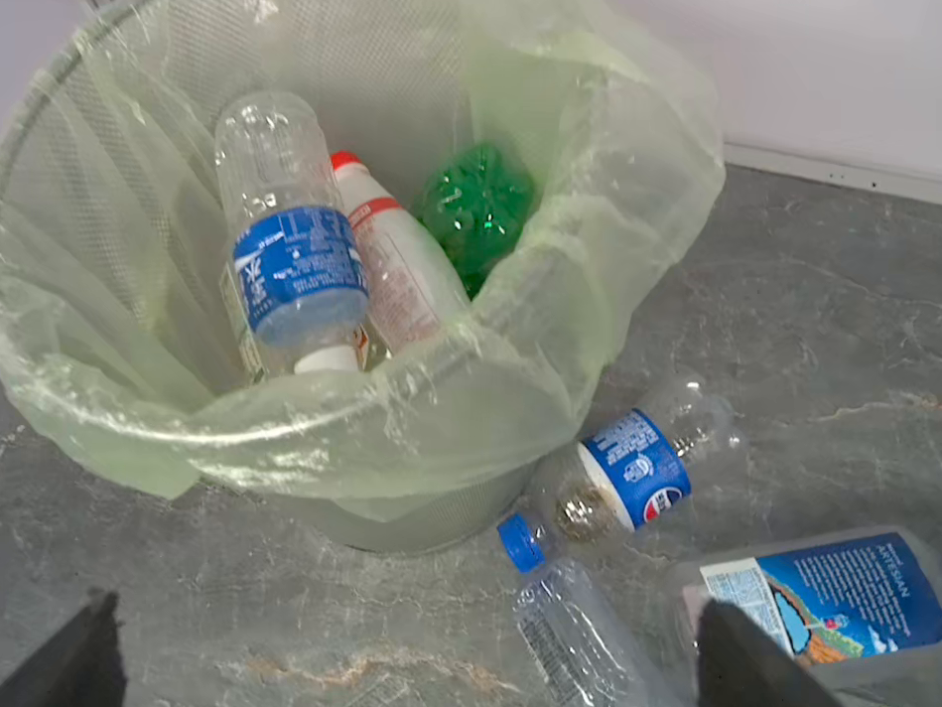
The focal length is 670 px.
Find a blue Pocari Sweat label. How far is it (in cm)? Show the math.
Location: (293, 259)
Opposite edges: (237, 281), (353, 241)
Apparent size = sqrt((353 - 237)^2 + (281 - 241)^2) = 123 px
Actual size: about 6.2 cm
Depth = focal length * actual size / apparent size = 670 * 6.2 / 123 = 33.8 cm
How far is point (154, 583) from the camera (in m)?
0.471
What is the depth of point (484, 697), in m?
0.398
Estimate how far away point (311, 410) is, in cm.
20.3
